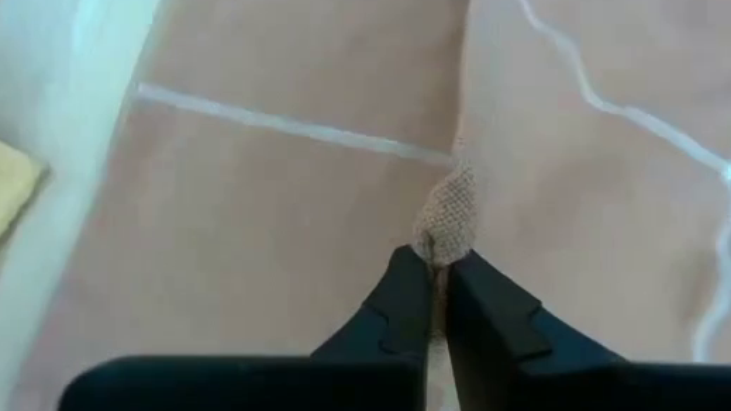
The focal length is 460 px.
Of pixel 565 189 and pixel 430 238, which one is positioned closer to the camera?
pixel 430 238

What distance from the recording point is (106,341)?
19.9cm

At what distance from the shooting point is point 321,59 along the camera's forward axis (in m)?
0.224

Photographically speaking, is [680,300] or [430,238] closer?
[430,238]

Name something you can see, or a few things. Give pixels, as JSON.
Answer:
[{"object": "brown towel", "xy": [447, 216]}]

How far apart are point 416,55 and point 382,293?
17.4 cm

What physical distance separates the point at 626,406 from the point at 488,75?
21.3 centimetres

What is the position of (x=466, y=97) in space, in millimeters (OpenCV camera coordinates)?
(51, -54, 224)

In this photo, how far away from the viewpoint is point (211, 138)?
0.216 metres

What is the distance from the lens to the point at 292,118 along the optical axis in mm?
219

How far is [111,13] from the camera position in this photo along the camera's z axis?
8.83 inches

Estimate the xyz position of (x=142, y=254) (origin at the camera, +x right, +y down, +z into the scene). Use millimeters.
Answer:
(-99, 21, 206)

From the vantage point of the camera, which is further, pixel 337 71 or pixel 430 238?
pixel 337 71

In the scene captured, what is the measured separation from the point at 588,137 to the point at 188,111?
196mm

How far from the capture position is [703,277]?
0.212 metres

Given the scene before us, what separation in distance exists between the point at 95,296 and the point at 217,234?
0.189 feet

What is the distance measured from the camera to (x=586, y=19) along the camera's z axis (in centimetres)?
23.4

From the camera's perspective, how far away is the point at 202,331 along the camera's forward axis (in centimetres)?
20.1
